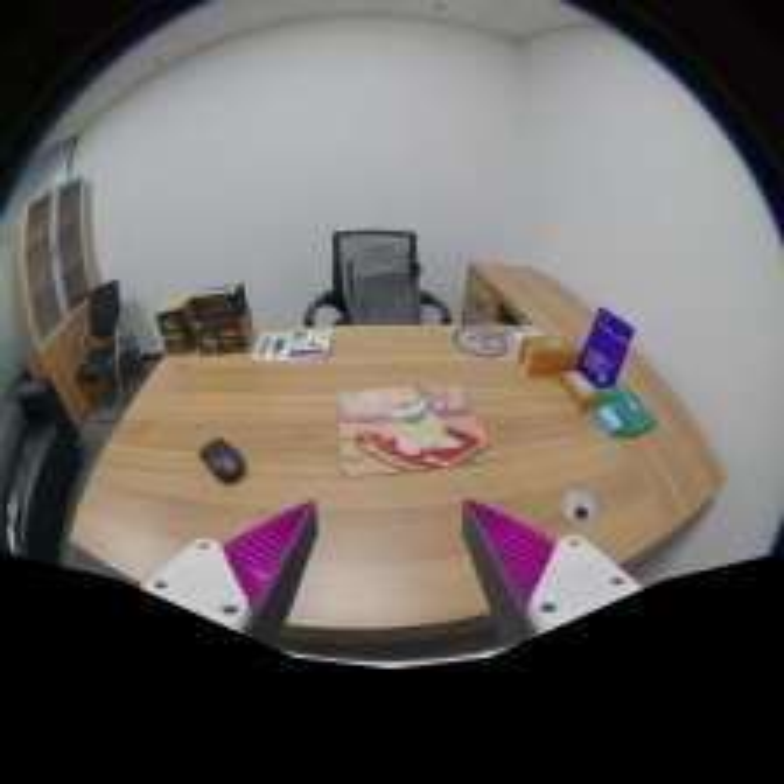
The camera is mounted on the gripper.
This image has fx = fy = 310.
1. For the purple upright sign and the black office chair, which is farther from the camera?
the black office chair
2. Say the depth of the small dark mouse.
roughly 43.2 cm
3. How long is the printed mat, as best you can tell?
roughly 26.6 cm
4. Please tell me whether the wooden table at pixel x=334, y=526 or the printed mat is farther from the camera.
the printed mat
